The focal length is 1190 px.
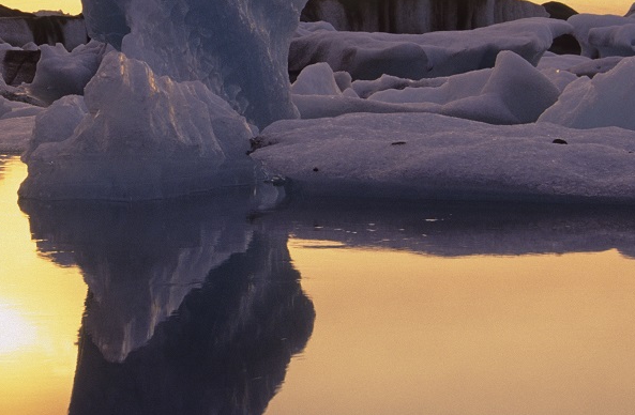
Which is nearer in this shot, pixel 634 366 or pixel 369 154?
pixel 634 366

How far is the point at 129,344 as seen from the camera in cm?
243

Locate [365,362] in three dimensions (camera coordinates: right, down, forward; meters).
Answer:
(0.09, 0.30, 2.33)

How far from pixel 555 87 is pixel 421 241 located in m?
6.25

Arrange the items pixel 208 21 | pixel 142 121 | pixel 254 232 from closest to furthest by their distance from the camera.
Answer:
pixel 254 232, pixel 142 121, pixel 208 21

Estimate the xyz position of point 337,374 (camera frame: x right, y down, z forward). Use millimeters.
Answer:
(36, 308, 2234)

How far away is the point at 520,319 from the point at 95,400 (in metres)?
1.10

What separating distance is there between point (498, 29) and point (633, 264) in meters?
17.2

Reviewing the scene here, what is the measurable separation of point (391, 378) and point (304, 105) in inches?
289

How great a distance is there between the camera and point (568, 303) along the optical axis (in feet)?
9.69

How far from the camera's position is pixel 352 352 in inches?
94.6

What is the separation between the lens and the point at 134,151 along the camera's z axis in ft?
17.1

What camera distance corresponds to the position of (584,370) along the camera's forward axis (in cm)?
231

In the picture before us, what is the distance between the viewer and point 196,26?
308 inches

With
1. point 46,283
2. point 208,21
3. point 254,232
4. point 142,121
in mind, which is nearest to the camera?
point 46,283

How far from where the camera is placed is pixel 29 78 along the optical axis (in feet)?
64.1

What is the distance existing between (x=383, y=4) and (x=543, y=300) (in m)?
25.6

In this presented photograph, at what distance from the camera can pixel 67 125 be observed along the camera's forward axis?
5996 millimetres

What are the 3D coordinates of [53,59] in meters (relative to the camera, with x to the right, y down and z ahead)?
(-3.56, -1.99, 15.74)

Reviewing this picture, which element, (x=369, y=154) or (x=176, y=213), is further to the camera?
(x=369, y=154)

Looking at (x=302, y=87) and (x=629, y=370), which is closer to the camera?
(x=629, y=370)

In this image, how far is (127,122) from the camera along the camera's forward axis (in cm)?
507

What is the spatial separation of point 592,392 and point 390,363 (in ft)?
1.23
